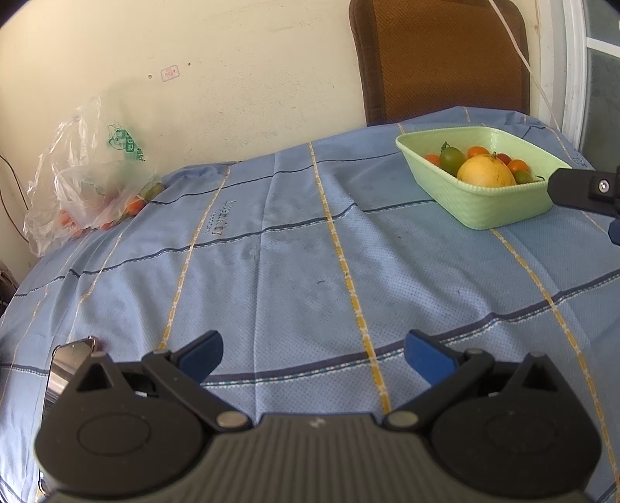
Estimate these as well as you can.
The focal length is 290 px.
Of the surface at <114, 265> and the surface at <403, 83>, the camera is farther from the surface at <403, 83>.
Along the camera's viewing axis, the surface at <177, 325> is 0.221 metres out.
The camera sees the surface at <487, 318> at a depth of 0.170 metres.
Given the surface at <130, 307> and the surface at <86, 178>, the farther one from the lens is the surface at <86, 178>.
